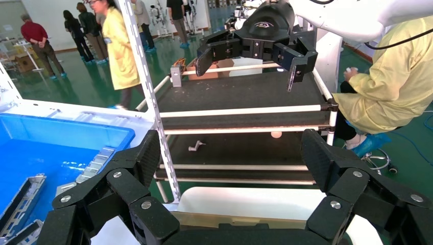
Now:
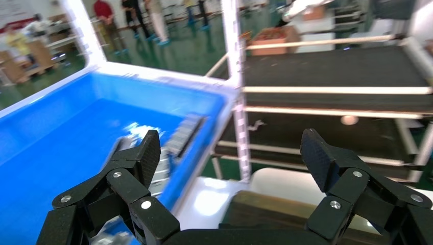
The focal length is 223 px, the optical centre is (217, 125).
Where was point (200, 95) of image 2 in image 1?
[112, 131]
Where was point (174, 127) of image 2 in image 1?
[90, 160]
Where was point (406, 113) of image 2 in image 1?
[308, 126]
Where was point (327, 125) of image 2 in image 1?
[260, 140]
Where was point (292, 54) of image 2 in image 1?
[225, 78]
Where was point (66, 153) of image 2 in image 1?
out of view
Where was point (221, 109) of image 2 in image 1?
[130, 141]
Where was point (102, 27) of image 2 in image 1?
[33, 51]
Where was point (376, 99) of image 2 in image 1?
[287, 116]
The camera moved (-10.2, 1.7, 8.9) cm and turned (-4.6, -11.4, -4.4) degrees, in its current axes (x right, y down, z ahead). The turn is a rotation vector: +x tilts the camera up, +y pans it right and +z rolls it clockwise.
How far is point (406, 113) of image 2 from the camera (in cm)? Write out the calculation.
In image 1: (308, 126)
Lens distortion: small
Corrected for the turn = (308, 126) rotated by (4.6, 11.4, 4.4) degrees = (366, 117)
Disparity in x = 366 - 406 = -40 px
Pixels from centre = 366 - 217 = 149 px
Depth = (focal length * move right - pixels from centre * move ahead) / disparity = (223 * (-10.2) - 149 * 8.9) / (-40) = (-2274.6 - 1326.1) / (-40) = -3600.7 / (-40) = 90.0 cm
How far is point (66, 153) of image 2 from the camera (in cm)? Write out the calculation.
In image 1: out of view, so can't triangulate
Estimated depth ≈ 42.0 cm
